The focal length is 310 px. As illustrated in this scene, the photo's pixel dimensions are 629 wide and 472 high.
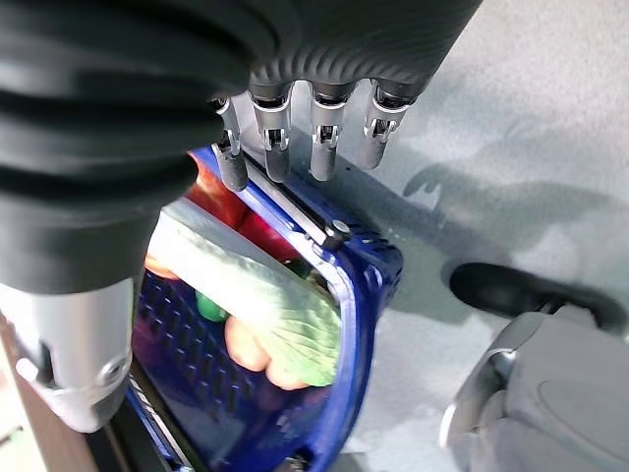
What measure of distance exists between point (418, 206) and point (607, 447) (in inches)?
18.33

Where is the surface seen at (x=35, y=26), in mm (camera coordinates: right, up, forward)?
(-32, 27, 37)

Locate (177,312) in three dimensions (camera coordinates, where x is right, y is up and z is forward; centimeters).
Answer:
(-19.2, -9.6, 48.7)

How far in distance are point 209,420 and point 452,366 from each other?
0.44 metres

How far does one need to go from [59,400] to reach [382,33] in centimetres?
10.9

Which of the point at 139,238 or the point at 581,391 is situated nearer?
the point at 139,238

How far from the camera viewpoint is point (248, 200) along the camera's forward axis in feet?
0.85

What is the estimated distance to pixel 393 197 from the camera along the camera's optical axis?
0.59 m

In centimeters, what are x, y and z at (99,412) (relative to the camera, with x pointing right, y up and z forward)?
(-5.0, -4.0, 7.8)

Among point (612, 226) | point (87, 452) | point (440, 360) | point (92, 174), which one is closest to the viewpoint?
point (92, 174)

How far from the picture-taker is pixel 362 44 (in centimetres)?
7.1

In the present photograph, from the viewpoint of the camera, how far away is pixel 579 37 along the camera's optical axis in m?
0.45

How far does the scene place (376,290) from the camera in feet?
0.77

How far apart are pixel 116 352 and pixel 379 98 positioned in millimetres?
135

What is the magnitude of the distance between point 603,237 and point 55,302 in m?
0.64

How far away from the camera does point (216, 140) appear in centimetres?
6.7

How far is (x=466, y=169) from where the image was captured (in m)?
0.53

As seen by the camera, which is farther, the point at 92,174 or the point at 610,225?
the point at 610,225

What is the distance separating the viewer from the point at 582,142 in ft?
1.52

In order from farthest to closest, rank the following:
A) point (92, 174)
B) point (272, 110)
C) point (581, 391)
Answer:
point (581, 391), point (272, 110), point (92, 174)

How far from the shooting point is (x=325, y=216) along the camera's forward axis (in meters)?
0.24

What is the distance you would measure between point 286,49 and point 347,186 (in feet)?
1.93

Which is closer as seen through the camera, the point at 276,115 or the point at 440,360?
the point at 276,115
